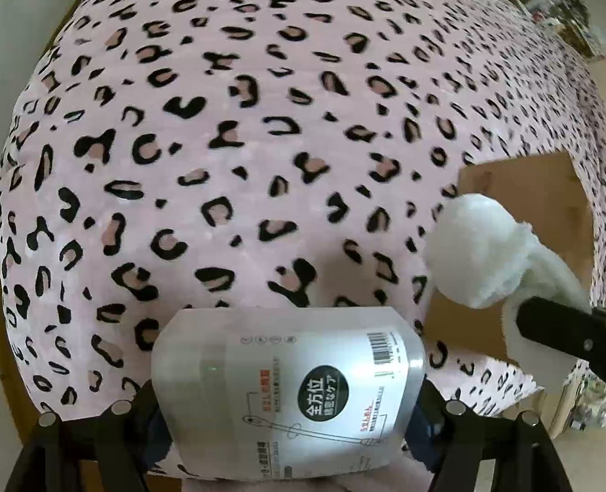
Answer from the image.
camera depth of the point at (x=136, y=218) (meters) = 0.24
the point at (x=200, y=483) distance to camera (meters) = 0.26
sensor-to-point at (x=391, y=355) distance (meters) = 0.08
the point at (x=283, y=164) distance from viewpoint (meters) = 0.28
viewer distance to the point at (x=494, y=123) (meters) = 0.37
